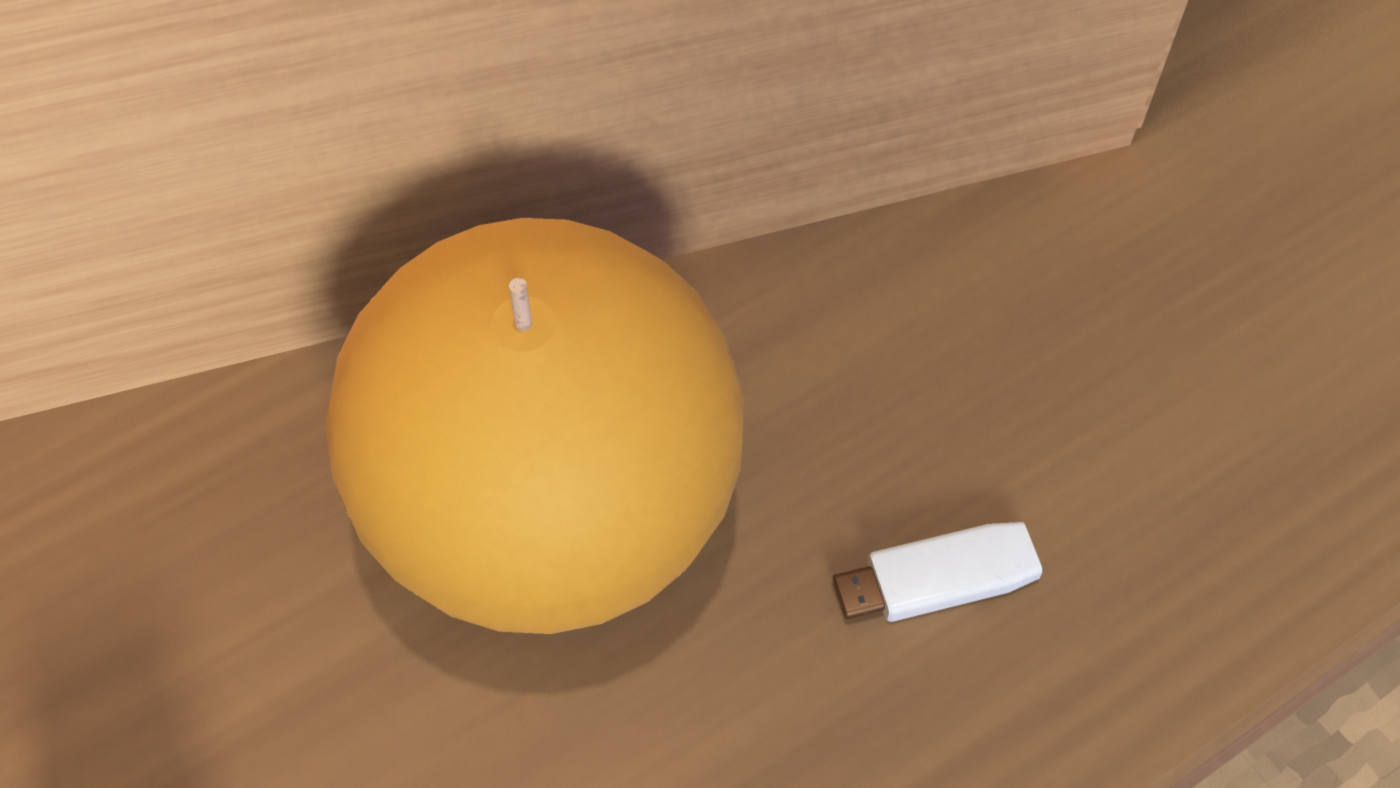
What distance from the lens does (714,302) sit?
1.079ft

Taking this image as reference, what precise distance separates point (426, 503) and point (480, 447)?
12mm

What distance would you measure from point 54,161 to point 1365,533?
22.8 centimetres

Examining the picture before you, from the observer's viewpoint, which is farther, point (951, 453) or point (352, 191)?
point (951, 453)

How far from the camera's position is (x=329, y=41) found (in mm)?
258

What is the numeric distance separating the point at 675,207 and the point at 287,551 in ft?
0.31

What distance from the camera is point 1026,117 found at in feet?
1.08

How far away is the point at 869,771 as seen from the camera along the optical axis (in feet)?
0.93

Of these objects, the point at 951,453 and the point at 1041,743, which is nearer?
the point at 1041,743

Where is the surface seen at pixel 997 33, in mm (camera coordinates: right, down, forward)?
(52, -63, 305)

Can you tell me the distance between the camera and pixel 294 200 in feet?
0.94

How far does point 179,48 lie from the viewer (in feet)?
0.82

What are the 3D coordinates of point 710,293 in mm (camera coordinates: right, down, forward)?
(2, -19, 330)

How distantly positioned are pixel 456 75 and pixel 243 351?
0.254ft

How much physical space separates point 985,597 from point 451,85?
124mm

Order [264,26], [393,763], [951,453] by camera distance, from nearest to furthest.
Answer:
[264,26], [393,763], [951,453]

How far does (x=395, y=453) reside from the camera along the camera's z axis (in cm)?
25.3

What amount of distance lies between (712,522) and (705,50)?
7.8 cm

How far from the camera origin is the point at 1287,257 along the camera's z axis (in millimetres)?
336

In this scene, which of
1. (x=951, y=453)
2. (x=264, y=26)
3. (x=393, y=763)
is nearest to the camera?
(x=264, y=26)

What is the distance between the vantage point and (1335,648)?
0.30m

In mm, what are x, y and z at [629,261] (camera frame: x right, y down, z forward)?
(-11, -20, 266)
